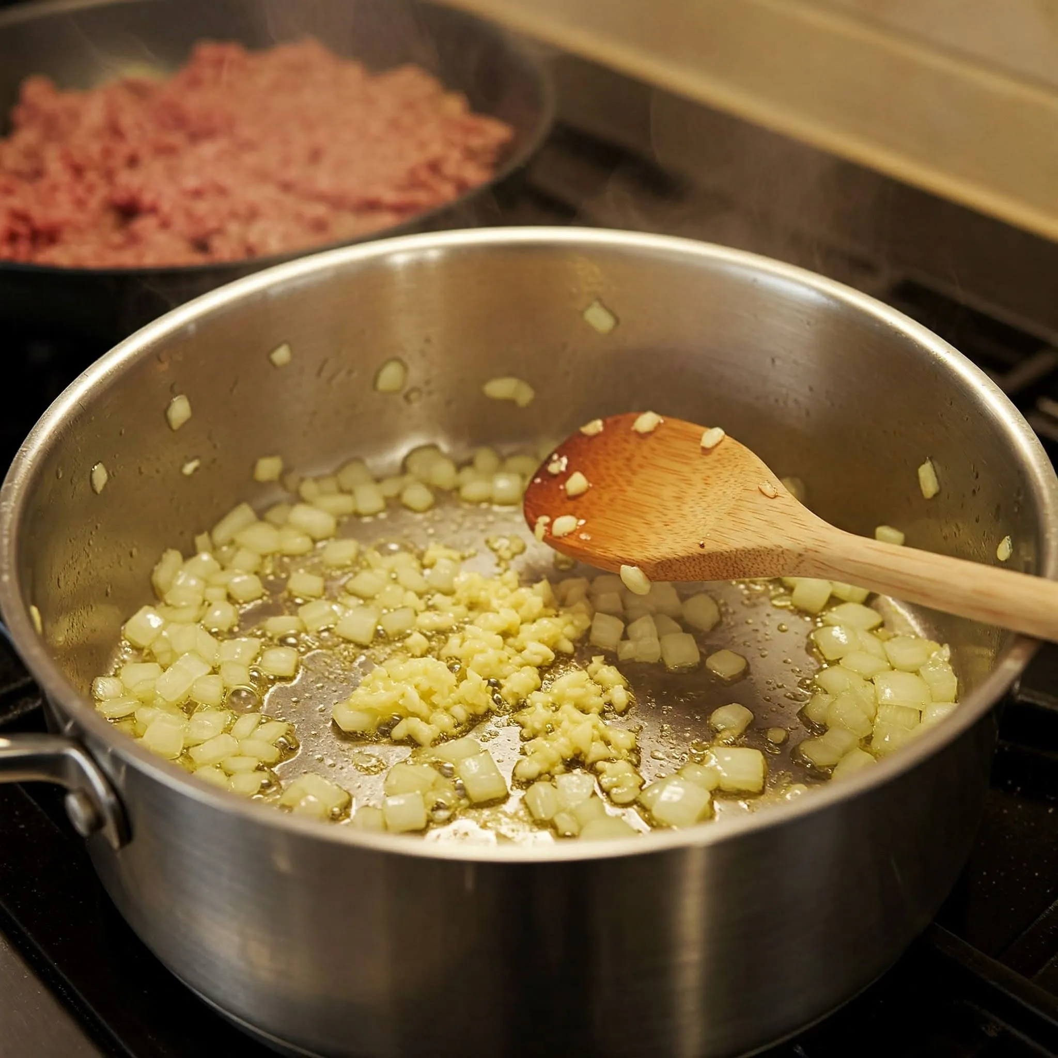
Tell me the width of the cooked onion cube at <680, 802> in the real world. 12 millimetres.
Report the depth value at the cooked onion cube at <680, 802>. 431 millimetres.
